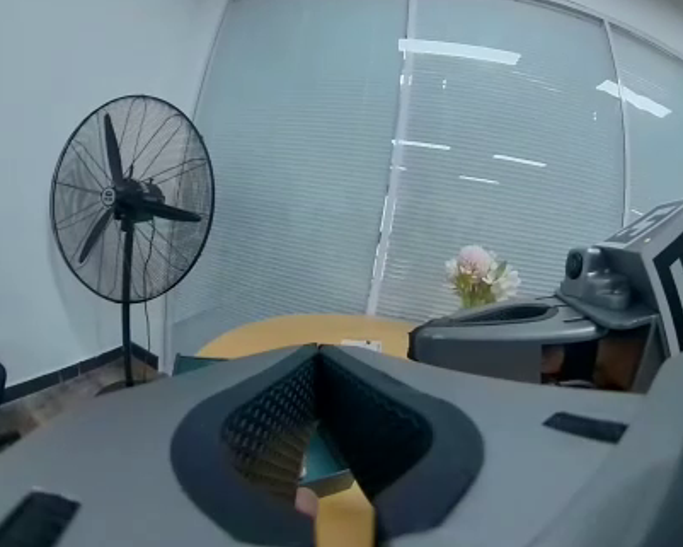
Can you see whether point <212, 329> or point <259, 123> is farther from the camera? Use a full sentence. Out of point <212, 329> and point <259, 123>, the one further from the camera is point <212, 329>.
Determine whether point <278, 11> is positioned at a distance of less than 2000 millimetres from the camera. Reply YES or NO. YES
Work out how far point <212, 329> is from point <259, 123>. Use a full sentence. The actual distance between point <212, 329> and point <259, 123> is close to 1107 millimetres.
